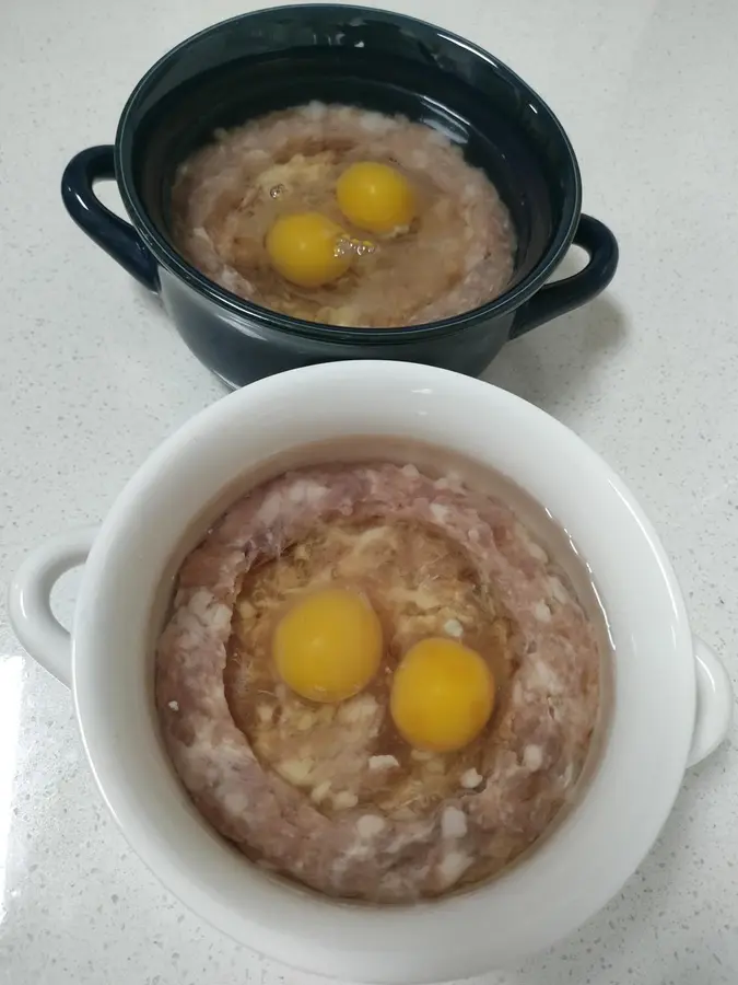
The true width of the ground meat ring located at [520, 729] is 13.1 cm.
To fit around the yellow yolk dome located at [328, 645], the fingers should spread 3.4 cm.
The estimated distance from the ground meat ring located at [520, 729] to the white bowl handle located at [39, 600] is 14.9 cm.
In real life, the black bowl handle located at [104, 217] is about 5.2 cm long.
